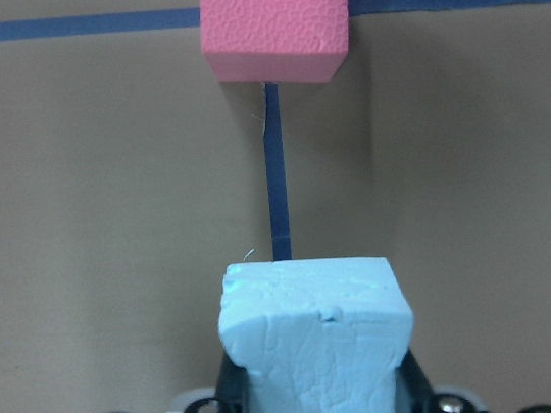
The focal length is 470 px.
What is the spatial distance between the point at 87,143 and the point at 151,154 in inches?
1.33

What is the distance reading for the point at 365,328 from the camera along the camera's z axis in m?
0.137

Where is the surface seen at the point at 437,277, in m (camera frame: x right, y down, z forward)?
(0.088, 0.039, 0.258)

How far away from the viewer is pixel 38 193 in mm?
249

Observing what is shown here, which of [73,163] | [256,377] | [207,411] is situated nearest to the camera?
[207,411]

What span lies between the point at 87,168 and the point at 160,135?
4.2cm

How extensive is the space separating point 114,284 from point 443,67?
210 mm

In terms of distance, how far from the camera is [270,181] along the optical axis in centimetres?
25.2

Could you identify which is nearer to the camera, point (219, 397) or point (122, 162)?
point (219, 397)

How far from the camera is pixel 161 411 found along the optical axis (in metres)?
0.259

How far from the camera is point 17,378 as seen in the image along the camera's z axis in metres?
0.256

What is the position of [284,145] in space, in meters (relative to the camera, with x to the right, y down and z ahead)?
(0.005, -0.033, 0.251)

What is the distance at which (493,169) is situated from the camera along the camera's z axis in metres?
0.255

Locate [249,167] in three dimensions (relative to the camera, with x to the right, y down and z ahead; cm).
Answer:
(-1.4, -2.1, 25.1)

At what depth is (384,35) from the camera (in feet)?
0.814

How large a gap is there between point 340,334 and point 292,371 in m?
0.018

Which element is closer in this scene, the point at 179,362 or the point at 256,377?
the point at 256,377

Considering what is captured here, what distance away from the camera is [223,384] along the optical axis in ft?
0.428

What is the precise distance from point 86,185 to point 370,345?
17.7 centimetres

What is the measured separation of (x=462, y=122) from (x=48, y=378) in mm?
261

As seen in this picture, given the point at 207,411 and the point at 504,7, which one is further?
the point at 504,7

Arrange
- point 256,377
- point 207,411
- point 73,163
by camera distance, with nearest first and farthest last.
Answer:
point 207,411, point 256,377, point 73,163

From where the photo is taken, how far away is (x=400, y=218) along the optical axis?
0.255 metres
